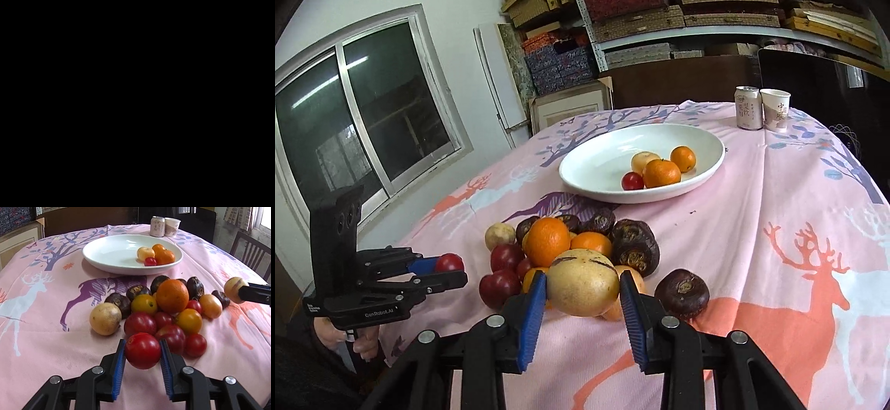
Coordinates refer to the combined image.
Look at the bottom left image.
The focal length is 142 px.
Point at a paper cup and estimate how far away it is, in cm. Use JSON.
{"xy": [172, 227], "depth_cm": 53.8}
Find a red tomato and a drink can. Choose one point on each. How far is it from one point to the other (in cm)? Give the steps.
Red tomato: at (142, 352), depth ≈ 9.9 cm
Drink can: at (157, 226), depth ≈ 52.6 cm
Offset across the image ≈ 38.5 cm
Depth offset = 52.6 - 9.9 = 42.7 cm
Straight-line distance = √(offset across the image² + depth offset²) = √(38.5² + 42.7²) = 57.5 cm
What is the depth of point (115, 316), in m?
0.169
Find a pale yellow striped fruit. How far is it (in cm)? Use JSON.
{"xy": [232, 291], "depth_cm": 15.0}
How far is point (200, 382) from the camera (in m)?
0.065
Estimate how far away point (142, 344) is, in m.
0.102
